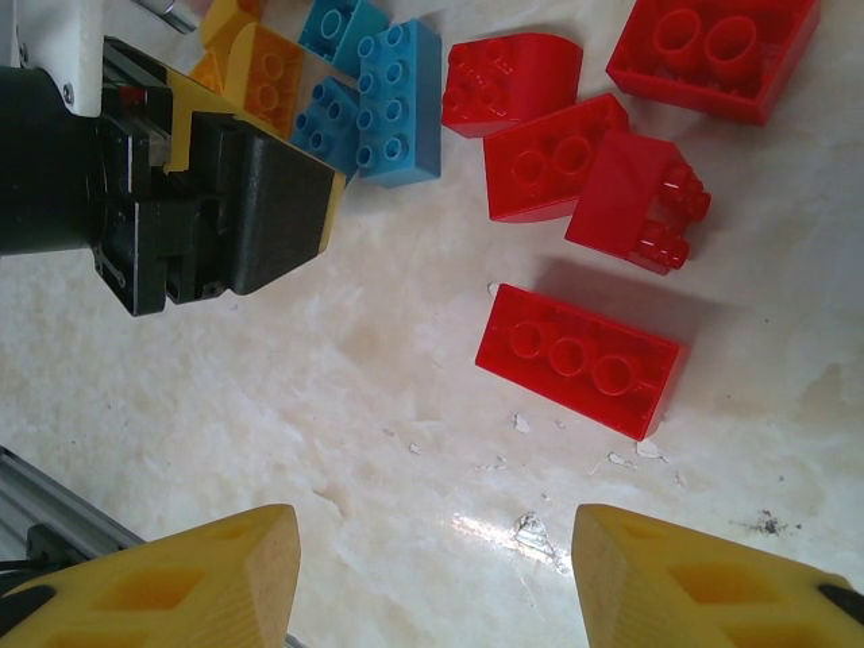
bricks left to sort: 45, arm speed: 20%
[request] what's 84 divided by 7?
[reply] It's 12
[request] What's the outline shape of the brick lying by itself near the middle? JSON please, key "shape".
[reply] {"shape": "rectangle"}
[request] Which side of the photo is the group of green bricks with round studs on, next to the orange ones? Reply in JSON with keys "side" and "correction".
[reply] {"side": "upper left", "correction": "the bricks next to the orange ones are blue, not green"}
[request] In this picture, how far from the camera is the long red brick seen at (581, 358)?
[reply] roughly 17.5 centimeters
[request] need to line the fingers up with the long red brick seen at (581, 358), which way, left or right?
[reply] right
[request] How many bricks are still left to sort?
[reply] There are 45 bricks left to sort.
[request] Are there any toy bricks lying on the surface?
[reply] Yes, several toy bricks are lying on it.
